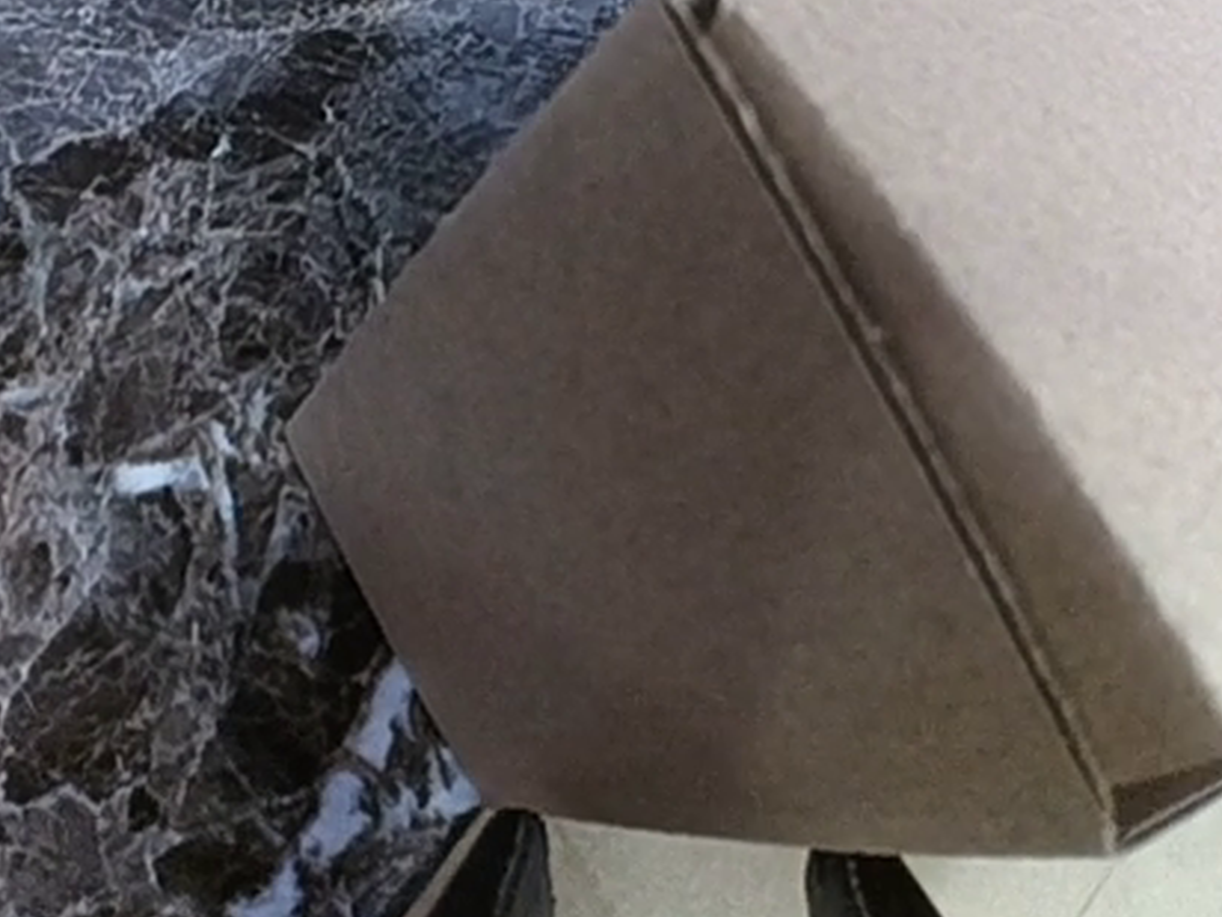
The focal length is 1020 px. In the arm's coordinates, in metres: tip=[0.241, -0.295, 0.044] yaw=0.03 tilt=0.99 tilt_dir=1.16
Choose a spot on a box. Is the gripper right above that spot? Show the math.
Box: at (855, 449)
Where the gripper would land: (546, 832)
Offset right in the picture ≈ -0.022 m (measured parallel to the ground, though from here the point appears right of the landing spot)
Offset up in the picture ≈ 0.026 m
Picture right, in the arm's axes = (cos(yaw), sin(yaw)) = (cos(0.03), sin(0.03)) = (1.000, 0.030)
Picture up, in the arm's axes = (-sin(yaw), cos(yaw)) = (-0.030, 1.000)
Move = offset right · picture right + offset up · picture up = -0.022 · (1.000, 0.030) + 0.026 · (-0.030, 1.000) = (-0.023, 0.025) m
New position = tip + move = (0.241, -0.295) + (-0.023, 0.025) = (0.218, -0.270) m
Length of the move = √((-0.023)² + 0.025²) = 0.034 m
Lined up (within 0.02 m)? 0.034 ≥ 0.02, so no
